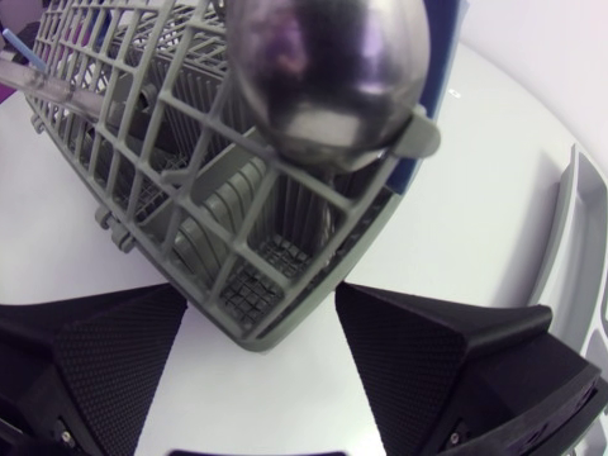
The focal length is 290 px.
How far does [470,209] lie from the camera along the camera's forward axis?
24.5 centimetres

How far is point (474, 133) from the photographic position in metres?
0.303

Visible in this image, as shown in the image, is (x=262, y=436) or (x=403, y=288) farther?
(x=403, y=288)

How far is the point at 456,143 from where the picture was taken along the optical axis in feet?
0.944

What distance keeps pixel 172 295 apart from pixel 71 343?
0.181 feet

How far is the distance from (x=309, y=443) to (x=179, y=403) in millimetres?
88

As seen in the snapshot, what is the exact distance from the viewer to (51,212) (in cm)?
19.9

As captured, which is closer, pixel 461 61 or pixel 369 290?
pixel 369 290

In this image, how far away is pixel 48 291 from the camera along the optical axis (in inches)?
6.50

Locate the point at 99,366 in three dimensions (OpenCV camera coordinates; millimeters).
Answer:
(-42, 30, 44)

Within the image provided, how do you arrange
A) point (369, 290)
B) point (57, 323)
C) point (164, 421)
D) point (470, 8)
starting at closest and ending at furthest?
point (57, 323) → point (369, 290) → point (164, 421) → point (470, 8)

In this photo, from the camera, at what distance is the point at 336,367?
0.565ft

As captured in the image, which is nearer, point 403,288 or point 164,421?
point 164,421

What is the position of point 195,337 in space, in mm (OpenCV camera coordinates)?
(-70, 74, 172)

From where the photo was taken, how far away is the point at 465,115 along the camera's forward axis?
1.049 feet

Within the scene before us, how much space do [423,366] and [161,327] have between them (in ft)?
0.251

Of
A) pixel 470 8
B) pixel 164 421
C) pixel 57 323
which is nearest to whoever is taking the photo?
pixel 57 323

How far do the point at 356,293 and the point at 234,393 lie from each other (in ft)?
0.395

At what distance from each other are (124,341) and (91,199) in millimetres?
222

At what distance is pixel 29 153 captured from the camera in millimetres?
230

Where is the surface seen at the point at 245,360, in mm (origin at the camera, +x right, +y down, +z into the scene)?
(-35, 86, 169)

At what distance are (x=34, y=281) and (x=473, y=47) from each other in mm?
818

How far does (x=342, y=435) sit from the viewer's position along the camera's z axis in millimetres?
150
